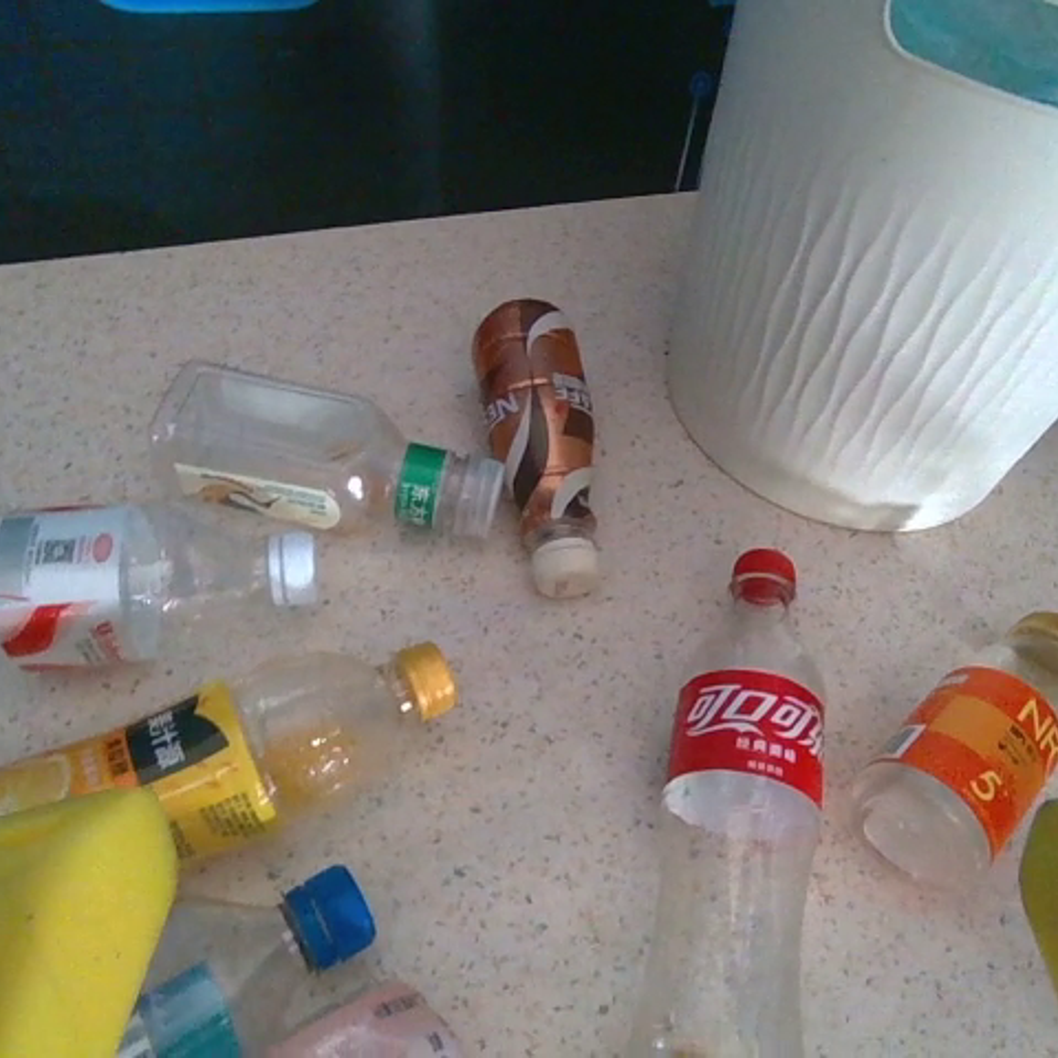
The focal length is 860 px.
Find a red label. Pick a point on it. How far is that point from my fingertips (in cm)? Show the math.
Where the fingertips would meet: at (593, 843), depth ~ 9.3 cm
Red label: at (746, 721), depth ~ 33.2 cm
Forward = object depth - fingertip depth = 33.2 - 9.3 = 23.9 cm
Right of the fingertips ~ 6.2 cm
Down from the fingertips ~ 4.1 cm
Total distance = sqrt(forward**2 + right**2 + down**2) = sqrt(23.9**2 + 6.2**2 + 4.1**2) = 25.0 cm
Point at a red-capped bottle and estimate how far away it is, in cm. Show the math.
Pixel: (741, 799)
Edges: (664, 800), (818, 811)
Apparent span = sqrt((818 - 664)**2 + (811 - 800)**2) = 154 px
True span ~ 5.9 cm
Depth = focal length * true span / apparent span = 860 * 5.9 / 154 = 32.9 cm
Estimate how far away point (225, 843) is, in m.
0.306
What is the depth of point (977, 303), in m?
0.353
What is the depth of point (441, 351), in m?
0.533
